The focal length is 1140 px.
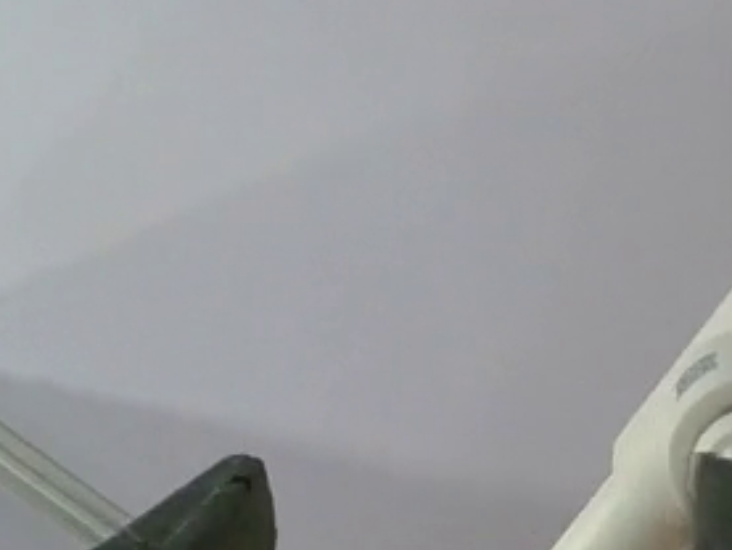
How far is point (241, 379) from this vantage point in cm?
80.8

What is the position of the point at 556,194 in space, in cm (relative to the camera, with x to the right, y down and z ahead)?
(10.4, -4.3, 60.7)

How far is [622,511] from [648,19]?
0.33 meters

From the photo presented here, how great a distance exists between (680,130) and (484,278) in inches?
6.10

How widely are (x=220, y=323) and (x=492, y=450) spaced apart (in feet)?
0.68

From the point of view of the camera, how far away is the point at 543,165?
1.976 ft

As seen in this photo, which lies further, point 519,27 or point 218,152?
point 218,152

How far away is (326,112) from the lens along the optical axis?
65.6cm

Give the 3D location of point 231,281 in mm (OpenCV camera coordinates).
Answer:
(-86, 6, 764)

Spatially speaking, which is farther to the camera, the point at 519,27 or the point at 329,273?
the point at 329,273

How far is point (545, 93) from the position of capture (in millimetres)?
582

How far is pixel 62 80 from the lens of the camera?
74.4 cm

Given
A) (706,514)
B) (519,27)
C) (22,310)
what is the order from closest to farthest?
(706,514), (519,27), (22,310)

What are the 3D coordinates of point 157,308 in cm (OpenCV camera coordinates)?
(-14.2, 2.4, 81.1)

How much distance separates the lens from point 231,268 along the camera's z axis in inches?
29.75

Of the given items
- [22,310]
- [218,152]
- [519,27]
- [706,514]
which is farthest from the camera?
[22,310]

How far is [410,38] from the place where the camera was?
60.5 cm

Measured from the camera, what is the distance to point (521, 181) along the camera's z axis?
615 millimetres

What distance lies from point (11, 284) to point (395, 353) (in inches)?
12.71

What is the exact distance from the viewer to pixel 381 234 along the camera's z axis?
2.232 ft

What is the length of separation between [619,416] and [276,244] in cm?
24.0

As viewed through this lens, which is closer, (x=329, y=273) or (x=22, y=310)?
(x=329, y=273)

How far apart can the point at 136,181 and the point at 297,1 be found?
0.19 metres
